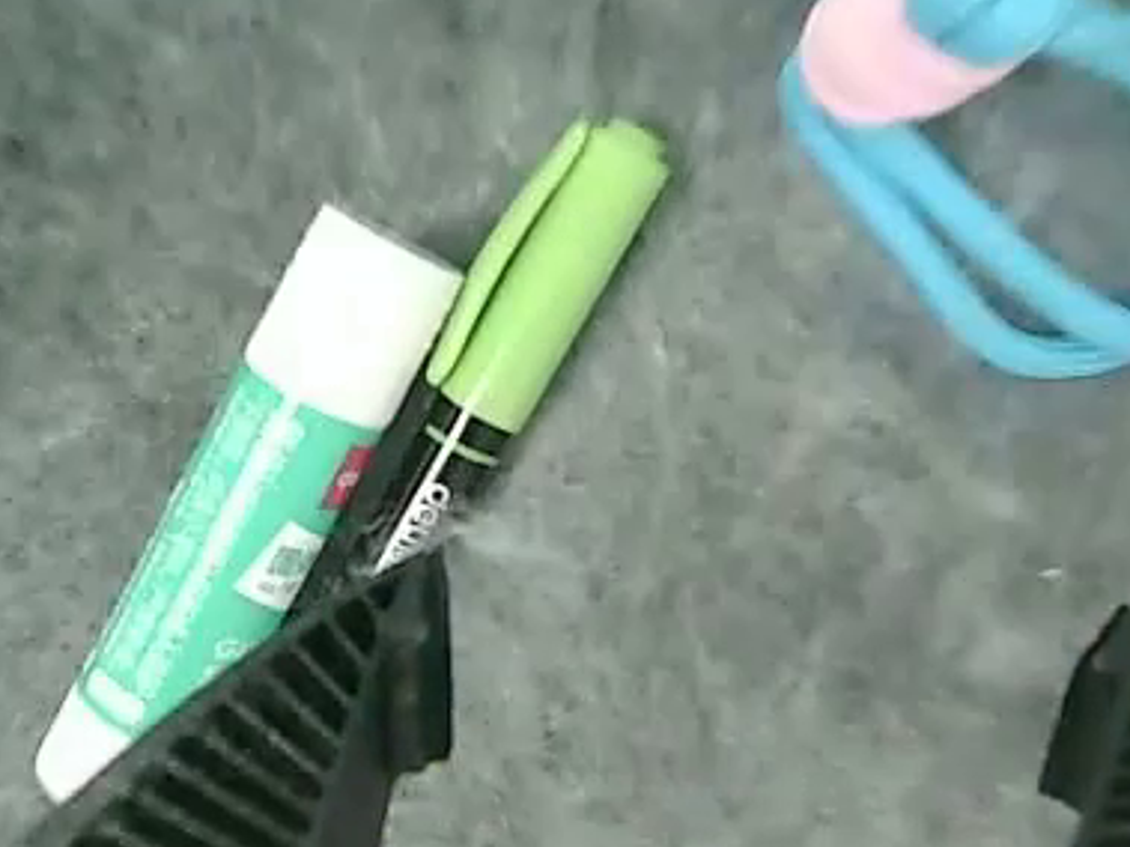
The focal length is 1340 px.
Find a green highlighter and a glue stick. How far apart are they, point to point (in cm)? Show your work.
Green highlighter: at (547, 263), depth: about 17.2 cm
Glue stick: at (335, 353), depth: about 16.3 cm
Difference in the image plane: about 2.8 cm
Depth difference = 17.2 - 16.3 = 0.9 cm
Distance = sqrt(difference in the image plane^2 + depth difference^2) = sqrt(2.8^2 + 0.9^2) = 2.9 cm
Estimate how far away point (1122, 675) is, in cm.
11.3
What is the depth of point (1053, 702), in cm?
18.9
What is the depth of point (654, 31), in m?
0.177
